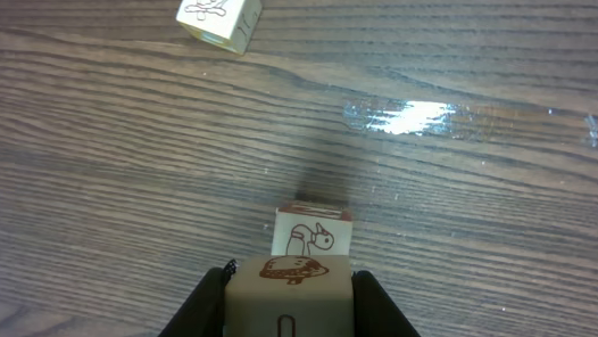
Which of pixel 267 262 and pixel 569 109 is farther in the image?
pixel 569 109

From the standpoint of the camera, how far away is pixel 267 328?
79 millimetres

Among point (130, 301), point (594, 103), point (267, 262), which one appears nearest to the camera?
point (267, 262)

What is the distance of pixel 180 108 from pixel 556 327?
234 mm

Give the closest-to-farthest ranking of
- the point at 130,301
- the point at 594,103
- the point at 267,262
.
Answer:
the point at 267,262 → the point at 594,103 → the point at 130,301

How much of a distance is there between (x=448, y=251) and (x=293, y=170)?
3.67 inches

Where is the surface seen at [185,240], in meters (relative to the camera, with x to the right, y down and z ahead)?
(-0.064, 0.041, 0.211)

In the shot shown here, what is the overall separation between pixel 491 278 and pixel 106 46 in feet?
0.829

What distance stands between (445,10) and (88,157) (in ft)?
0.720

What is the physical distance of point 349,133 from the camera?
0.661ft

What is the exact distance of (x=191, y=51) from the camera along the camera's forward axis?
0.210 meters

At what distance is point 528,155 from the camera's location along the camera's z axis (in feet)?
0.629

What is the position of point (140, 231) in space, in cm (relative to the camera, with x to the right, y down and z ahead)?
(-9.1, 3.6, 21.4)

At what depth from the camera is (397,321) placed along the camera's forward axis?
6.9 cm

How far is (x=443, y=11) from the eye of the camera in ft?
0.643

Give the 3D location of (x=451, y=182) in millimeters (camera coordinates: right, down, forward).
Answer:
(82, 7, 196)

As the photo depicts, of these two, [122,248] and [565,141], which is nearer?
[565,141]

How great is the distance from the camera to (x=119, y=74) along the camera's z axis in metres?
0.215

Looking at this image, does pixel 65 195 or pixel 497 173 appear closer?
pixel 497 173

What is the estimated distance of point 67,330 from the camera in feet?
0.716

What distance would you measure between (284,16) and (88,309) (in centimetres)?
20.3

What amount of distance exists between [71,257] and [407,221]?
0.638ft

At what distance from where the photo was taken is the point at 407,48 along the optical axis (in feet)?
0.650
